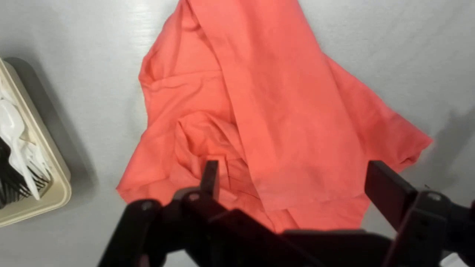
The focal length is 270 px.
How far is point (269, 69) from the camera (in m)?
0.345
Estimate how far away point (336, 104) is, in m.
0.332
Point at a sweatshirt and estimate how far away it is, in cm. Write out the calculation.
Pixel: (289, 122)
Edge pixels: (141, 88), (430, 143)
Span in pixels = √((430 − 141)² + (143 − 88)²) = 294 px
Physical span ≈ 38.5 cm
Distance from the camera = focal length × physical span / span in pixels = 270 × 38.5 / 294 = 35.4 cm
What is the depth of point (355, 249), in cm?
8.8
